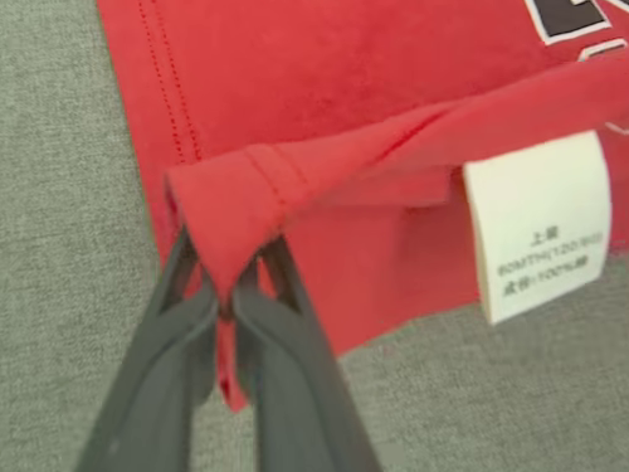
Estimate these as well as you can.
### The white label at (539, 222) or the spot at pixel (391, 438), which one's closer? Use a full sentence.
Checking the spot at pixel (391, 438) against the white label at (539, 222), the one with less depth is the white label at (539, 222).

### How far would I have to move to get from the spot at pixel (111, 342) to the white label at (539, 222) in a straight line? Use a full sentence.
The Euclidean distance from the spot at pixel (111, 342) to the white label at (539, 222) measures 0.103 metres.

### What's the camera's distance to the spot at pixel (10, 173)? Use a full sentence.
From the viewpoint of this photo, the spot at pixel (10, 173) is 0.154 metres away.

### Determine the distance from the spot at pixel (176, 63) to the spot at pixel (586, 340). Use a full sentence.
The spot at pixel (586, 340) lies at a distance from the spot at pixel (176, 63) of about 0.141 metres.

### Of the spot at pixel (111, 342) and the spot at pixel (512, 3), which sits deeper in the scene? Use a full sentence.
Given the spot at pixel (111, 342) and the spot at pixel (512, 3), the farther one from the lens is the spot at pixel (512, 3).

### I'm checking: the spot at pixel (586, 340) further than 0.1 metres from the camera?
yes

